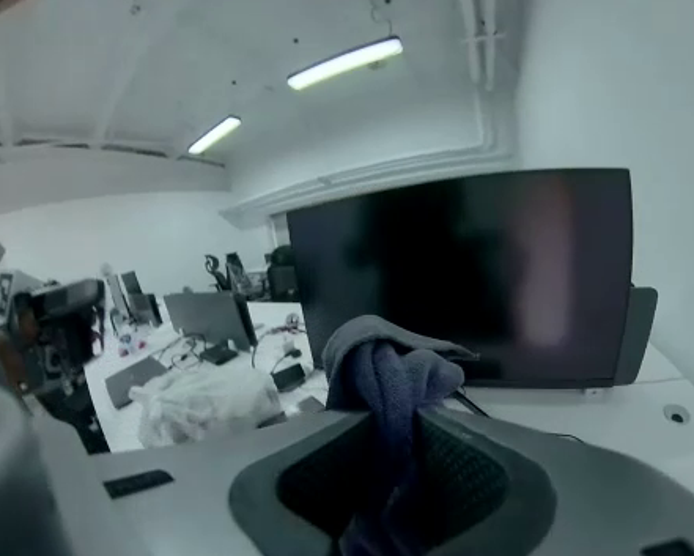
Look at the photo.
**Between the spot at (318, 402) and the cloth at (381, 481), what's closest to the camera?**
the cloth at (381, 481)

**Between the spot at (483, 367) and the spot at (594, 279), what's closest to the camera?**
the spot at (594, 279)

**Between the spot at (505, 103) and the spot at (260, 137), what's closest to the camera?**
the spot at (505, 103)

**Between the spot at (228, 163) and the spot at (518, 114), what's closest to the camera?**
the spot at (518, 114)

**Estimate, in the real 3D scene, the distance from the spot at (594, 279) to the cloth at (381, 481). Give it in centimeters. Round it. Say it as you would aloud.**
thirty-seven centimetres

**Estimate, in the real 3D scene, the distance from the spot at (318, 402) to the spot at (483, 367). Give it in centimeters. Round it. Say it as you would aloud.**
forty centimetres

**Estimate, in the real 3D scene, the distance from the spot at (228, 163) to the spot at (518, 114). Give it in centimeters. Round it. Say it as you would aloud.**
four hundred eighty-five centimetres

